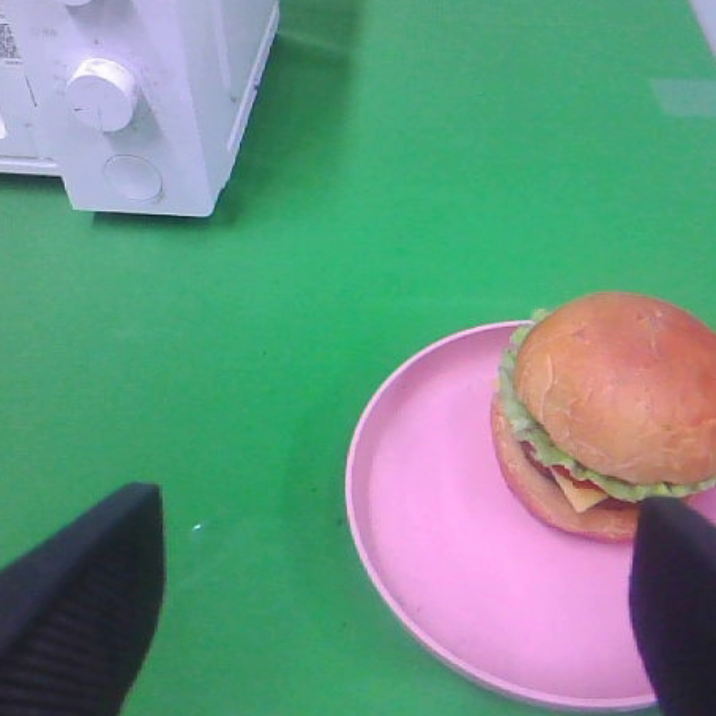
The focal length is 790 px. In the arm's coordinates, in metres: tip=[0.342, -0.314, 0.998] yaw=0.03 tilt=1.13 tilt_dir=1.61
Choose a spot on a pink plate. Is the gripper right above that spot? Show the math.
Pink plate: at (513, 600)
Spot straight below the gripper: below the picture
Offset right in the picture ≈ 0.051 m
Offset up in the picture ≈ 0.102 m
Picture right, in the arm's axes = (cos(yaw), sin(yaw)) = (cos(0.03), sin(0.03)) = (1.000, 0.030)
Picture up, in the arm's axes = (-sin(yaw), cos(yaw)) = (-0.030, 1.000)
Move = offset right × picture right + offset up × picture up = 0.051 × (1.000, 0.030) + 0.102 × (-0.030, 1.000) = (0.048, 0.104) m
Target = tip + move = (0.342, -0.314) + (0.048, 0.104) = (0.390, -0.210) m
Distance to move = √(0.048² + 0.104²) = 0.115 m
Lined up (within 0.02 m)? 0.115 ≥ 0.02, so no
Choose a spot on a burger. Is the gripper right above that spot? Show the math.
Burger: at (622, 402)
Spot straight below the gripper: below the picture
Offset right in the picture ≈ 0.091 m
Offset up in the picture ≈ 0.145 m
Picture right, in the arm's axes = (cos(yaw), sin(yaw)) = (cos(0.03), sin(0.03)) = (1.000, 0.030)
Picture up, in the arm's axes = (-sin(yaw), cos(yaw)) = (-0.030, 1.000)
Move = offset right × picture right + offset up × picture up = 0.091 × (1.000, 0.030) + 0.145 × (-0.030, 1.000) = (0.087, 0.148) m
Target = tip + move = (0.342, -0.314) + (0.087, 0.148) = (0.429, -0.166) m
Distance to move = √(0.087² + 0.148²) = 0.172 m
Lined up (within 0.02 m)? 0.172 ≥ 0.02, so no
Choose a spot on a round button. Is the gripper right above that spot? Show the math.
Round button: at (103, 95)
Spot straight below the gripper: below the picture
Offset right in the picture ≈ -0.159 m
Offset up in the picture ≈ 0.336 m
Picture right, in the arm's axes = (cos(yaw), sin(yaw)) = (cos(0.03), sin(0.03)) = (1.000, 0.030)
Picture up, in the arm's axes = (-sin(yaw), cos(yaw)) = (-0.030, 1.000)
Move = offset right × picture right + offset up × picture up = -0.159 × (1.000, 0.030) + 0.336 × (-0.030, 1.000) = (-0.169, 0.331) m
Target = tip + move = (0.342, -0.314) + (-0.169, 0.331) = (0.173, 0.017) m
Distance to move = √((-0.169)² + 0.331²) = 0.372 m
Lined up (within 0.02 m)? 0.372 ≥ 0.02, so no
